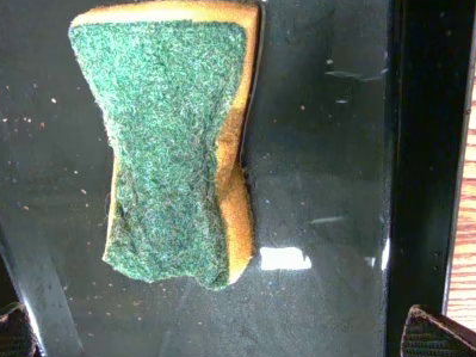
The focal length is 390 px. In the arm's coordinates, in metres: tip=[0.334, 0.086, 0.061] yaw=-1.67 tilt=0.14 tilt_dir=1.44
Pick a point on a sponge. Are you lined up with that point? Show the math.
Sponge: at (165, 51)
Where the gripper would land: (234, 234)
Error right in the picture: about -0.019 m
Error up in the picture: about 0.060 m
Picture right, in the arm's axes = (cos(yaw), sin(yaw)) = (cos(-1.67), sin(-1.67)) = (-0.099, -0.995)
Picture up, in the arm's axes = (-sin(yaw), cos(yaw)) = (0.995, -0.099)
Move = error right * picture right + error up * picture up = -0.019 * (-0.099, -0.995) + 0.060 * (0.995, -0.099) = (0.062, 0.013) m
Target = tip + move = (0.334, 0.086) + (0.062, 0.013) = (0.396, 0.099) m
Length of the move = sqrt(0.062^2 + 0.013^2) = 0.063 m
Lined up (within 0.02 m)? 0.063 >= 0.02, so no
